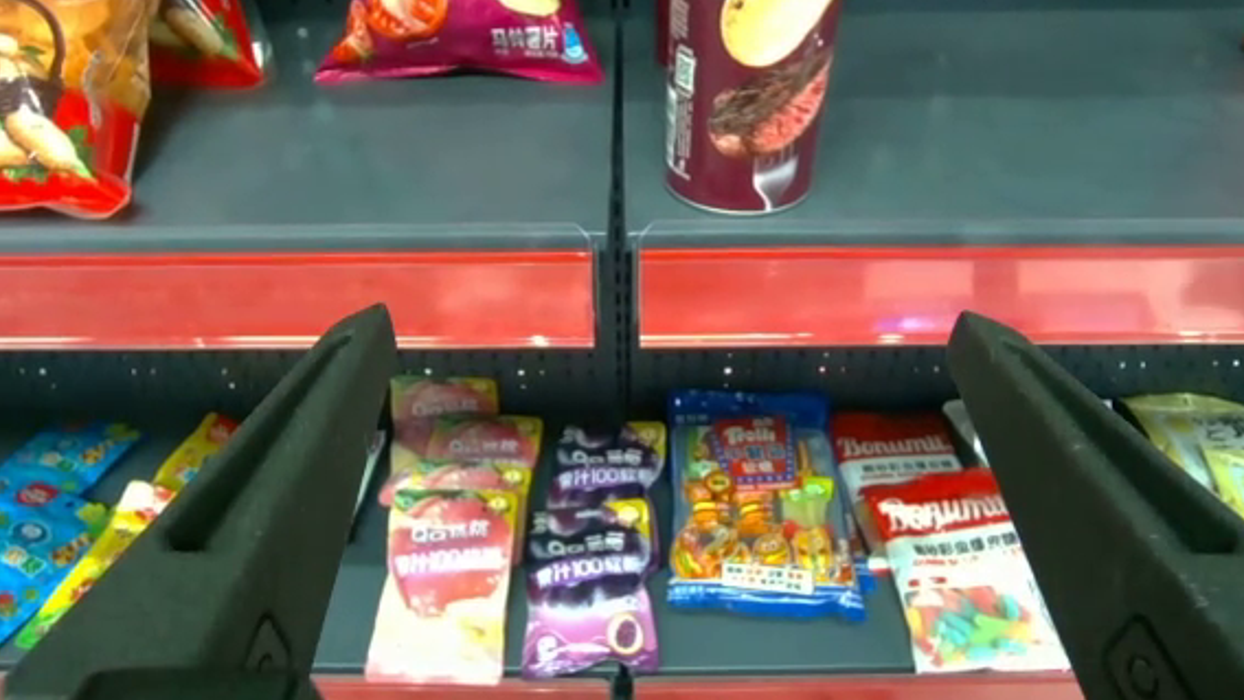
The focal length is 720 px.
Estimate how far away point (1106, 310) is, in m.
0.287
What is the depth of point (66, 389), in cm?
77.7
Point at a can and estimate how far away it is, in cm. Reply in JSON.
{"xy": [758, 5], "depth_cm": 24.5}
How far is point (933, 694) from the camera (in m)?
0.564
